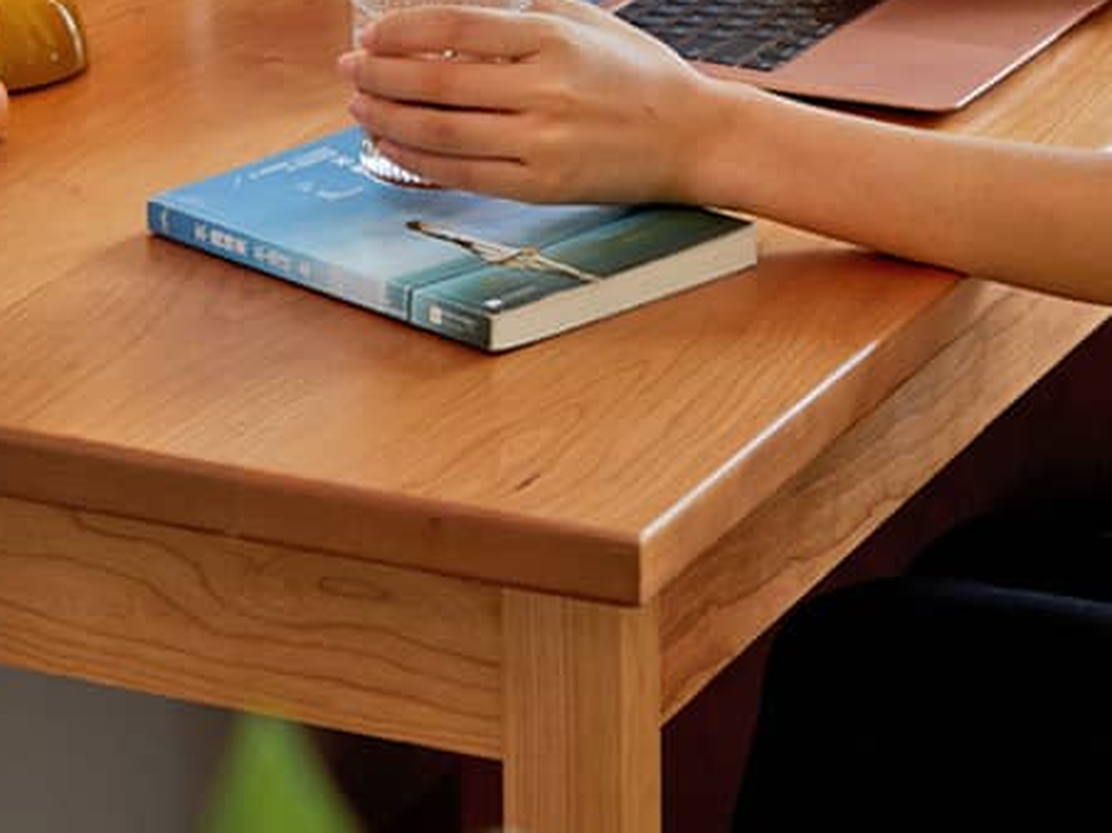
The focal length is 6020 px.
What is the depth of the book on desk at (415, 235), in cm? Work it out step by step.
Edge pixels: (149, 205), (754, 262)
Physical span ≈ 28.3 cm
Apparent span = √((754 − 149)² + (262 − 205)²) = 608 px
Depth = focal length × physical span / apparent span = 6020 × 28.3 / 608 = 280.2 cm
